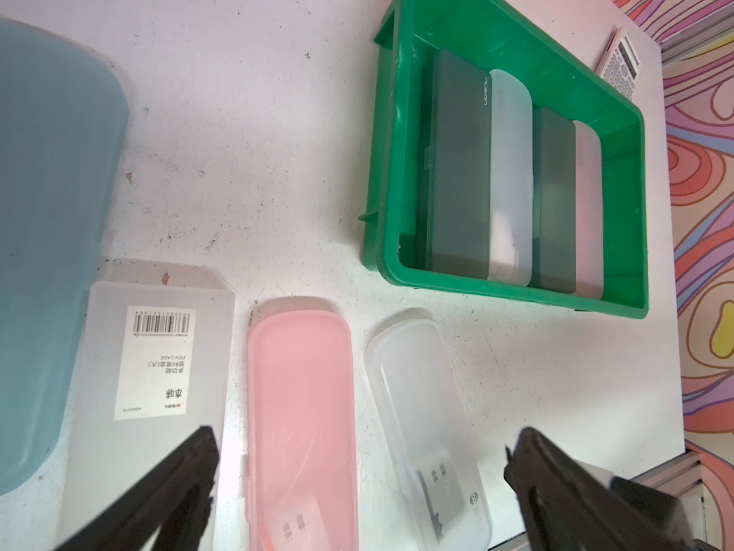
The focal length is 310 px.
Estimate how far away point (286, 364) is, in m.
0.21
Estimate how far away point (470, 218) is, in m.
0.28
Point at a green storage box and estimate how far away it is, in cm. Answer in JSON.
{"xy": [480, 29], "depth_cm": 28.8}
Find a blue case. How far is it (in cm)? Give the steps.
Location: (24, 106)
Edges: (24, 25), (24, 480)
Apparent size = 480 - 25 = 455 px
True size ≈ 21.6 cm
Depth = focal length · true size / apparent size = 310 · 21.6 / 455 = 14.7 cm
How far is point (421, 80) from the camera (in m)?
0.30
